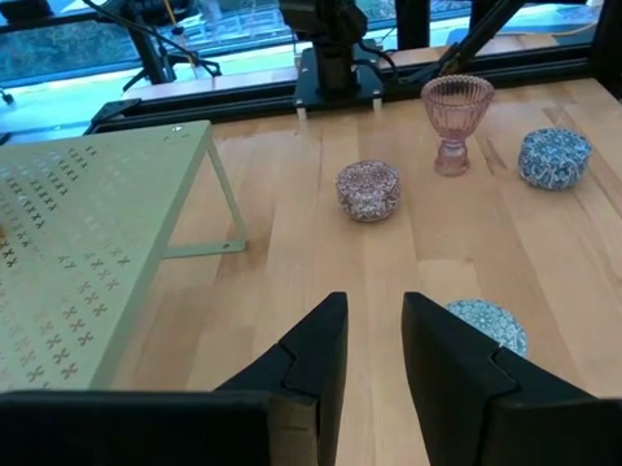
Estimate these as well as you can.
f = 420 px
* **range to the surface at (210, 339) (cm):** 36.0
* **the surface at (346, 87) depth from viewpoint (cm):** 60.1
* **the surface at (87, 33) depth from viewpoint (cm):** 307.9
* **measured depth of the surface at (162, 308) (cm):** 39.6
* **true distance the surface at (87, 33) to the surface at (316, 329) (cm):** 369.2
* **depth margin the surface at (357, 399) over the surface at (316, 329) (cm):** 21.8
